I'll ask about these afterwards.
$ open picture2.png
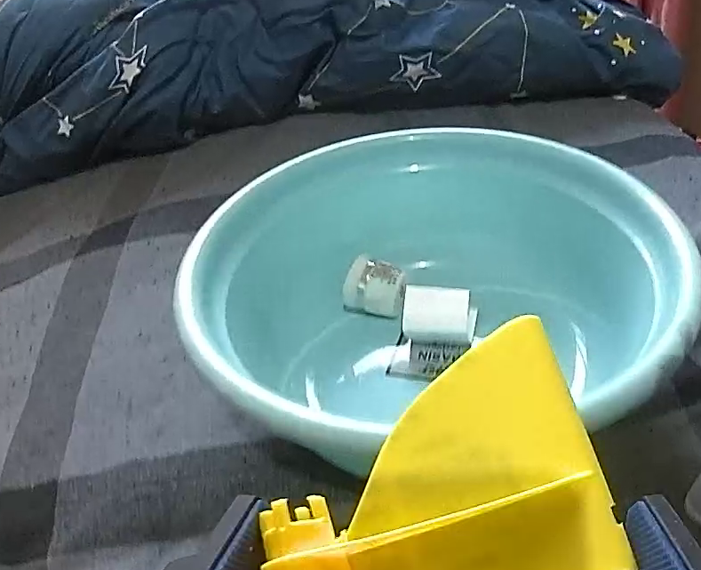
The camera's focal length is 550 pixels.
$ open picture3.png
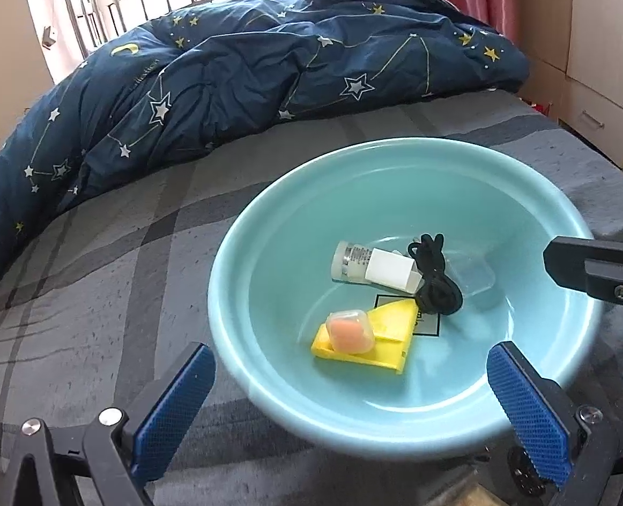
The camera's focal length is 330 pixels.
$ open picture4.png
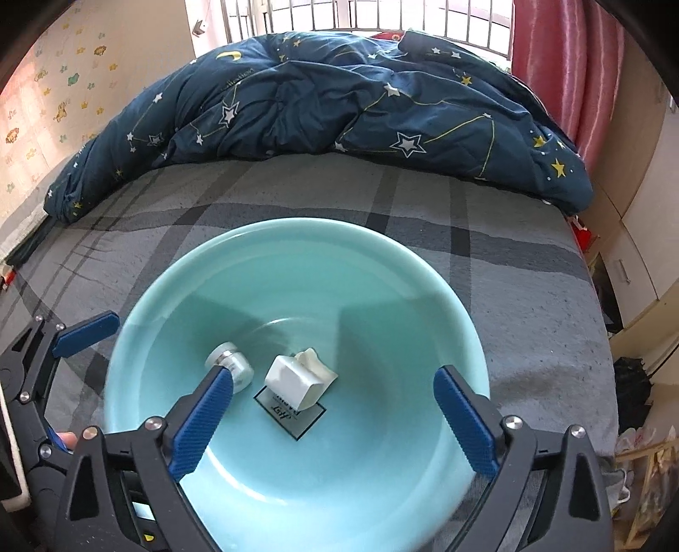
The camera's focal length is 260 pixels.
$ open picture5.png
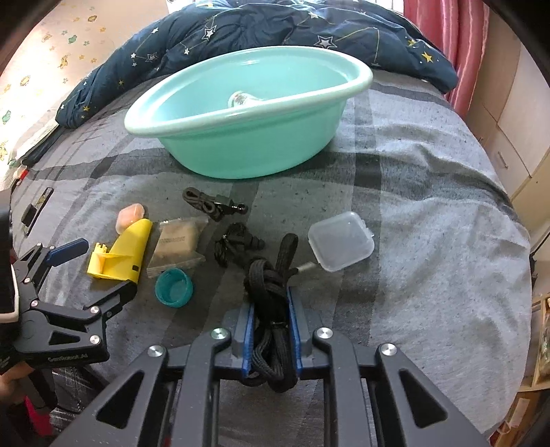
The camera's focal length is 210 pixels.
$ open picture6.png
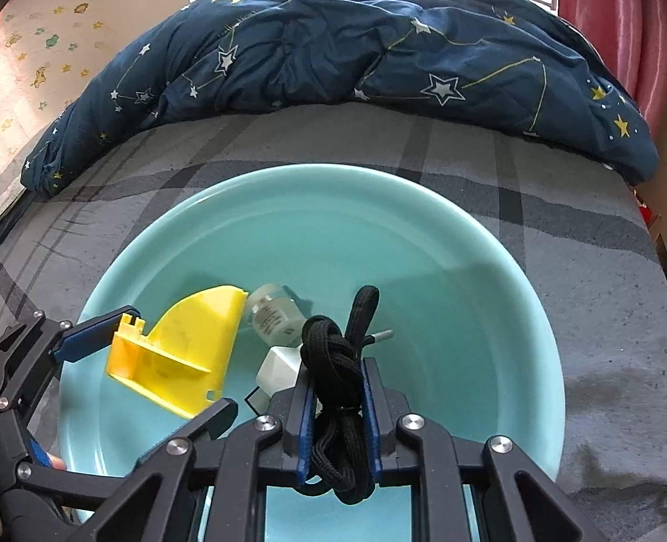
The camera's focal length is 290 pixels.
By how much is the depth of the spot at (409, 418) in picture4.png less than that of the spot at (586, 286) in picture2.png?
14.6 cm
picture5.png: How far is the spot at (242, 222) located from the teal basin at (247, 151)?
6.0 cm
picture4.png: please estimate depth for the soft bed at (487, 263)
28.5 cm
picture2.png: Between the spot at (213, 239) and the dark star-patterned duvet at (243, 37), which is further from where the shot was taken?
the dark star-patterned duvet at (243, 37)
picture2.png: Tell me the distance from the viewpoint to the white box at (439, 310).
32.1 cm
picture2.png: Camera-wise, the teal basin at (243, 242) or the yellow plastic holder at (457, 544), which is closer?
the yellow plastic holder
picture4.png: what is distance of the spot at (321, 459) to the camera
18.6 cm
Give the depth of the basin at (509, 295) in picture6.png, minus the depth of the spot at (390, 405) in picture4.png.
-9.3 cm
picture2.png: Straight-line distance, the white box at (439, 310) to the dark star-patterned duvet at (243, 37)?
46.3 cm
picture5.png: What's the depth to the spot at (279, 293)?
10.5 cm
